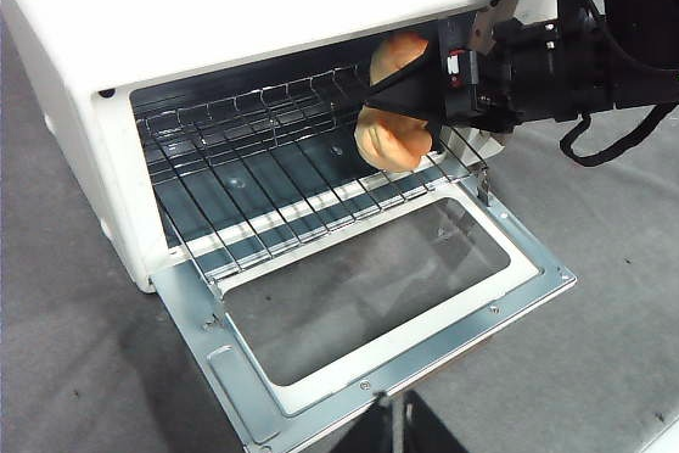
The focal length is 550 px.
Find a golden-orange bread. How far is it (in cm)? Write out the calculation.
Pixel: (393, 141)
Edge pixels: (356, 134), (428, 150)
Size in pixels = sqrt((428 - 356)^2 + (150 - 134)^2) = 74 px
True size: about 6.1 cm
Depth = focal length * true size / size in pixels = 550 * 6.1 / 74 = 45.3 cm
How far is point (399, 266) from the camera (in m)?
0.483
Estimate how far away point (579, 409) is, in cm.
43.5
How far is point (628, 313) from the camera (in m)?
0.501
